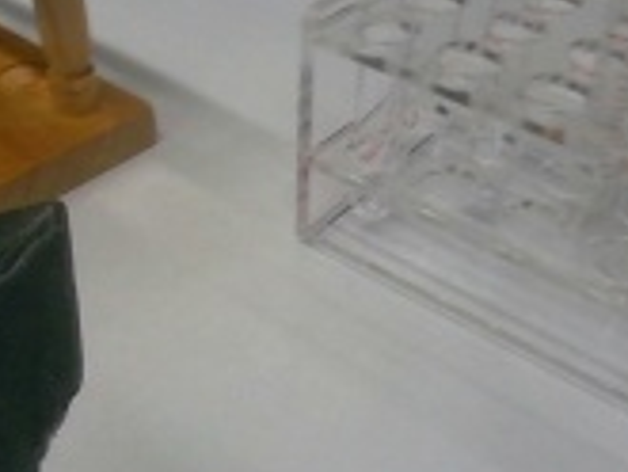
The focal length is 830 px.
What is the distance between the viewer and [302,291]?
0.762 ft

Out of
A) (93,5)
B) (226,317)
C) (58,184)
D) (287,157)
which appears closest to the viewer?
(226,317)

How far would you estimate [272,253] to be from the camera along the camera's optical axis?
0.244m

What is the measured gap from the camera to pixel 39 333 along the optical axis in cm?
8.0

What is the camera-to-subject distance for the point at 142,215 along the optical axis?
25.6 cm

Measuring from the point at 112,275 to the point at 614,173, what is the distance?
5.44 inches

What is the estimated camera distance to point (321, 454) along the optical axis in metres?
0.192

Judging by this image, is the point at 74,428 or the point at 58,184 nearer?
the point at 74,428

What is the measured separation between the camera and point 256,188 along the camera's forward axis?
26.7cm

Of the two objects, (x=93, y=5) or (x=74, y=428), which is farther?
(x=93, y=5)

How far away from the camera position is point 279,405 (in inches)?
7.99

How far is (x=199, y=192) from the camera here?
0.265 metres

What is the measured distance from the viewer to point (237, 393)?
20.5 centimetres

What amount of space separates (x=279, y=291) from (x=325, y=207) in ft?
0.104

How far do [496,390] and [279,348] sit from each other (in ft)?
0.184

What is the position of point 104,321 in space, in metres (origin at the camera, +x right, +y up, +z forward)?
(-0.053, -0.022, 0.222)

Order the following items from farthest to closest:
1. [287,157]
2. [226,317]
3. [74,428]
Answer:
[287,157], [226,317], [74,428]

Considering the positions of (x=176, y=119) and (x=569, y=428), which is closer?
(x=569, y=428)

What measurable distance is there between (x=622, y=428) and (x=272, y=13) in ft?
0.787

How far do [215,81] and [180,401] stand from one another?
15.0cm

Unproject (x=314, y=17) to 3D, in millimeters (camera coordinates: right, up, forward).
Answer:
(0, 54, 202)

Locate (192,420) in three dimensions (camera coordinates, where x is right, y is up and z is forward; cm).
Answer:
(-2.8, -4.3, 19.9)

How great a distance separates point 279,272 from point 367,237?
0.028 m
